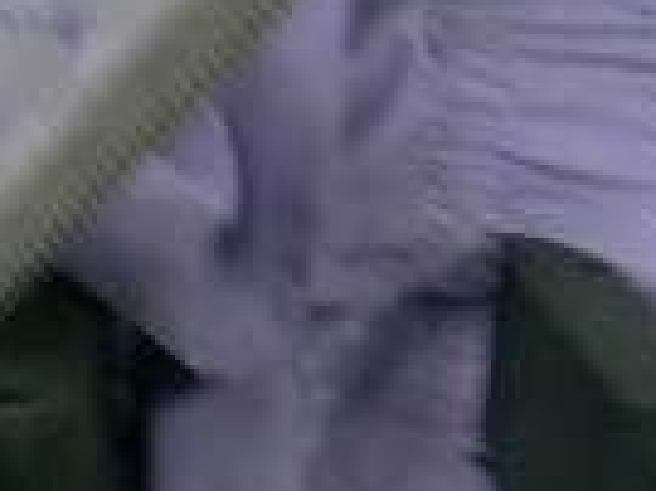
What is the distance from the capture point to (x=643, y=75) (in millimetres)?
119

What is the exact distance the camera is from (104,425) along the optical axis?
0.279 feet

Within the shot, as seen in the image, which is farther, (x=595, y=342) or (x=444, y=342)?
(x=444, y=342)

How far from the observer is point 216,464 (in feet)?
0.306

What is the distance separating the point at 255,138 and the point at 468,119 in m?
0.027

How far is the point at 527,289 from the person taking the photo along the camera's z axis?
9.3 centimetres

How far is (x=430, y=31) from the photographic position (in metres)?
0.110

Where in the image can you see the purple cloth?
(420, 226)

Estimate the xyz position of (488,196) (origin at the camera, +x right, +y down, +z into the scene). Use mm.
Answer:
(16, -5, 108)

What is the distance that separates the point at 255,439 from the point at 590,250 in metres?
0.040

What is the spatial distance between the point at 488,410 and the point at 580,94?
0.036m

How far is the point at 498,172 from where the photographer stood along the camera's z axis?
0.109 m

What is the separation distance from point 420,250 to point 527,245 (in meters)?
0.010

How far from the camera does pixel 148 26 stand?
0.088 metres

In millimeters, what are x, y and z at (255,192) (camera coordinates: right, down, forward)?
(-6, -5, 92)

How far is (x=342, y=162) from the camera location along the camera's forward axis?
0.097m
